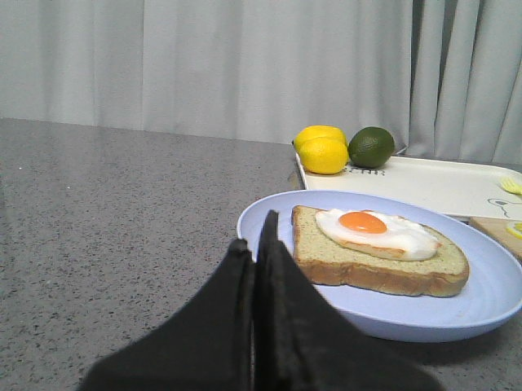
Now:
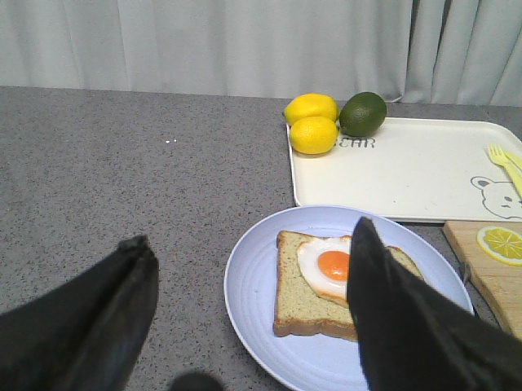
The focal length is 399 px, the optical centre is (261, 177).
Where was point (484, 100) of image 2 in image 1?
[486, 156]
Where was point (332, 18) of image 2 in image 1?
[338, 69]
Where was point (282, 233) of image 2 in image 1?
[298, 207]
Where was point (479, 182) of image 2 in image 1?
[496, 202]
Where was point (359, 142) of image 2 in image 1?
[369, 171]
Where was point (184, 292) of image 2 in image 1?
[189, 250]
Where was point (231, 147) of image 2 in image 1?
[240, 167]
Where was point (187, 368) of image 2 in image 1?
hidden
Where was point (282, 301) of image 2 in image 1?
[302, 248]
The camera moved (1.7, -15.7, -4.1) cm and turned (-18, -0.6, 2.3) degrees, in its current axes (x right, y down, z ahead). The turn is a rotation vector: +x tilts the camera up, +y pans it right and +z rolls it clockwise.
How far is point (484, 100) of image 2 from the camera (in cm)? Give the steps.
In image 1: (486, 156)
Lens distortion: small
Corrected for the turn = (486, 156) rotated by (18, 0.6, -2.3) degrees = (505, 13)
Shift in y = 13 - 100 = -87 px
Pixels from centre = 13 - 177 = -164 px
Depth = (focal length × move down - pixels from centre × move ahead) / shift = (399 × (-15.7) - (-164) × (-4.1)) / (-87) = (-6264.3 - 672.4) / (-87) = -6936.7 / (-87) = 79.7 cm
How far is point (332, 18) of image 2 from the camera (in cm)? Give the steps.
In image 1: (338, 69)
Lens distortion: small
Corrected for the turn = (338, 69) rotated by (18, 0.6, -2.3) degrees = (347, -88)
Shift in y = -88 - 18 = -106 px
Pixels from centre = -88 - 177 = -265 px
Depth = (focal length × move down - pixels from centre × move ahead) / shift = (399 × (-15.7) - (-265) × (-4.1)) / (-106) = (-6264.3 - 1086.5) / (-106) = -7350.8 / (-106) = 69.3 cm
